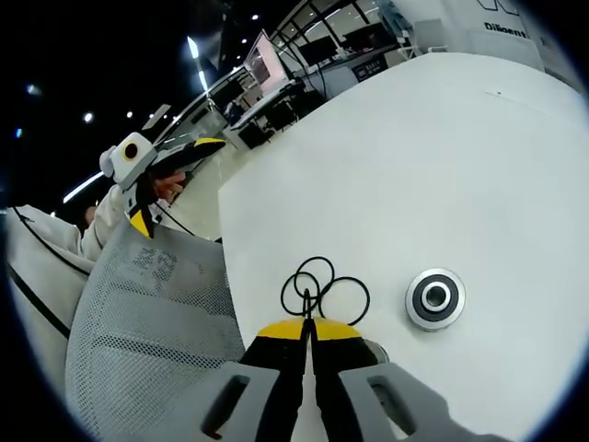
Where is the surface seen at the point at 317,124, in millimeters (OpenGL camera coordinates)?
(32, 247, -429)

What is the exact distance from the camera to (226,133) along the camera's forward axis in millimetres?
3416

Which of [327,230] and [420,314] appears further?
[327,230]

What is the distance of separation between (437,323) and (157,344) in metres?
0.248

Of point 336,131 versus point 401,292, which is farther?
point 336,131

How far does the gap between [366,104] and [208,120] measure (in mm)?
5731

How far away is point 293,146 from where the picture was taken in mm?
412

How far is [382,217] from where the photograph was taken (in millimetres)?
175

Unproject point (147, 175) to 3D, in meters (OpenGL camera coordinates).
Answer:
(-0.245, 0.079, -0.223)

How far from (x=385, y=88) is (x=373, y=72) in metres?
1.806

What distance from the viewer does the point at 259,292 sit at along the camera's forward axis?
0.666 ft

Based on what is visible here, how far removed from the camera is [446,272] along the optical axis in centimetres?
9.7

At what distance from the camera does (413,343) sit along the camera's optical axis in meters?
0.097

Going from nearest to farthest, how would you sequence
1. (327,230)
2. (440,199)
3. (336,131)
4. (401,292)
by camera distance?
(401,292)
(440,199)
(327,230)
(336,131)

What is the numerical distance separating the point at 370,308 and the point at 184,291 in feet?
0.740

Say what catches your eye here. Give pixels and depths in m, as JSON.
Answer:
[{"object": "free wheel", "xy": [434, 298], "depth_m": 0.093}]

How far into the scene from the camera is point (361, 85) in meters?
0.505

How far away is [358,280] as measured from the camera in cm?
15.0
